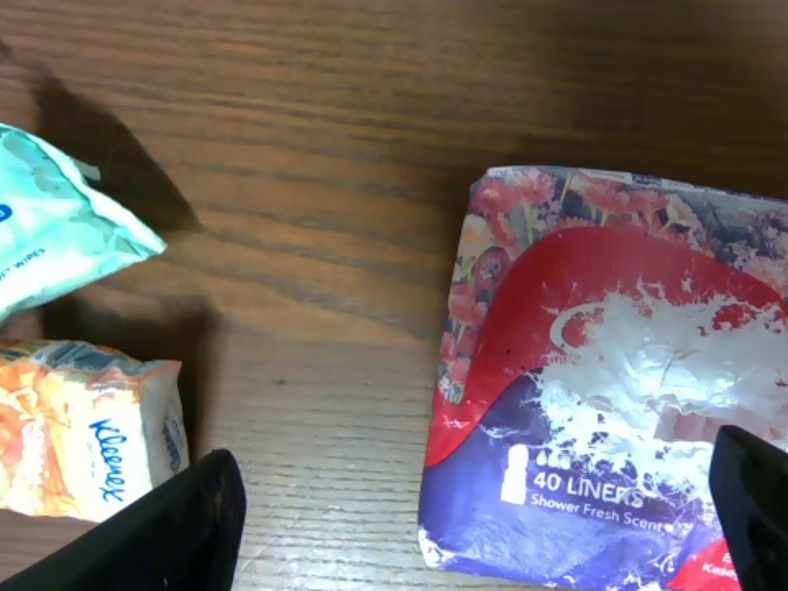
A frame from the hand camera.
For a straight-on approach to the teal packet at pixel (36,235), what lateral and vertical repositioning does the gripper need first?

13.7 centimetres left; 1.7 centimetres up.

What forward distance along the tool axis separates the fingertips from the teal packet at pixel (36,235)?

8.9 centimetres.

